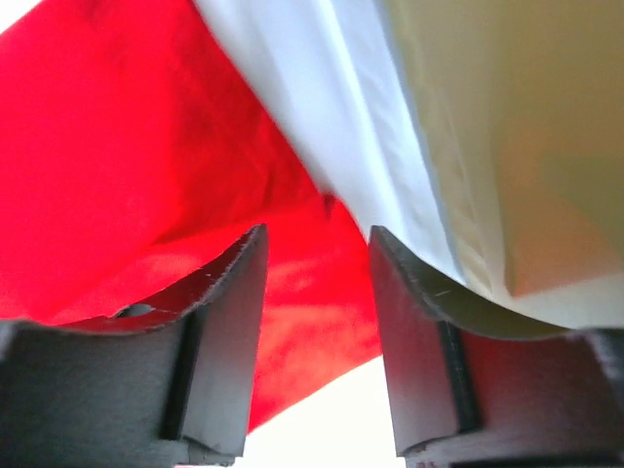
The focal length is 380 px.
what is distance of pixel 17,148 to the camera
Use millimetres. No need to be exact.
roughly 168 millimetres
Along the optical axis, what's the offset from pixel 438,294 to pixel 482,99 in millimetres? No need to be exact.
roughly 92 millimetres
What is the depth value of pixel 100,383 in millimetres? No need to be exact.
roughly 45 millimetres
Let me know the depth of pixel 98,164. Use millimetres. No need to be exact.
roughly 176 millimetres
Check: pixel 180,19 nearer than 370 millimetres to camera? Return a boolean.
true
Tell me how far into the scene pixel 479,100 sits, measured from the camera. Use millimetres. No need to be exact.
roughly 181 millimetres
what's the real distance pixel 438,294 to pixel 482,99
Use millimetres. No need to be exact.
roughly 131 millimetres
